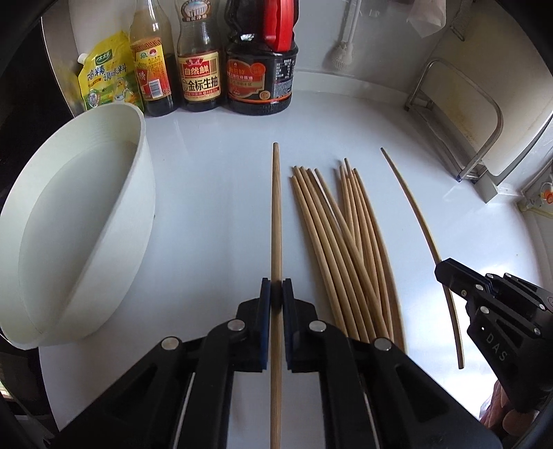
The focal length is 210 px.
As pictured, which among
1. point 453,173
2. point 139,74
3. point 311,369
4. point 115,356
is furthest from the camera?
point 453,173

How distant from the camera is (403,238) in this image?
0.204 metres

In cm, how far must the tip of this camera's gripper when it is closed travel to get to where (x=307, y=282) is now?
5.3

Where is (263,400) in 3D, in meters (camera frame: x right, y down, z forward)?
(-0.009, 0.134, 0.128)

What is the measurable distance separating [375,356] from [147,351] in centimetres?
17.3

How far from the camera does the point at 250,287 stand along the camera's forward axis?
170 mm

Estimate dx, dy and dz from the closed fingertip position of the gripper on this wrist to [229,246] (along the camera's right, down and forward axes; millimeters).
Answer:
(-41, -21, 54)

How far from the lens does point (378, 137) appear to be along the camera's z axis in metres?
0.282

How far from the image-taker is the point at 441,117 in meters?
0.321

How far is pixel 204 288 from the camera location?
166mm

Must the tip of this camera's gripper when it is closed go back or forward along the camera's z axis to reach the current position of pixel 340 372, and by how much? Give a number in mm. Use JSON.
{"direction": "back", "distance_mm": 78}

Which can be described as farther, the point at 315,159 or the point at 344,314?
the point at 315,159

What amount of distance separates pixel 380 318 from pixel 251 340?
13.1cm

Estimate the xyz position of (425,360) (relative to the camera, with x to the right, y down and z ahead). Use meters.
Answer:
(0.151, 0.130, 0.144)

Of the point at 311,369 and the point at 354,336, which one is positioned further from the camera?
the point at 354,336

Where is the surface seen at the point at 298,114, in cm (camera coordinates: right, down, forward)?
(3.4, -17.9, 28.6)

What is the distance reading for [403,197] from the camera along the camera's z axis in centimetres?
23.1

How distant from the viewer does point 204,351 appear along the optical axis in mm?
61

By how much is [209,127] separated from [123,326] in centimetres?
26.1

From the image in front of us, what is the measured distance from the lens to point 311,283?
176 mm

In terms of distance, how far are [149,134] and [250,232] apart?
22.7cm

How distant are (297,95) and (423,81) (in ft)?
0.934

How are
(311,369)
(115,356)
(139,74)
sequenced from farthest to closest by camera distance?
(139,74), (115,356), (311,369)

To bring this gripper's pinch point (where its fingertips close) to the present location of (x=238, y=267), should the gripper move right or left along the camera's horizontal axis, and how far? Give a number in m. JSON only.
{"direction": "left", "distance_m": 0.031}

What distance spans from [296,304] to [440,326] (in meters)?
0.194

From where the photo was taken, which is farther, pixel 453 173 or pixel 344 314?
pixel 453 173

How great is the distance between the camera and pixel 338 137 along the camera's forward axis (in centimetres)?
26.8
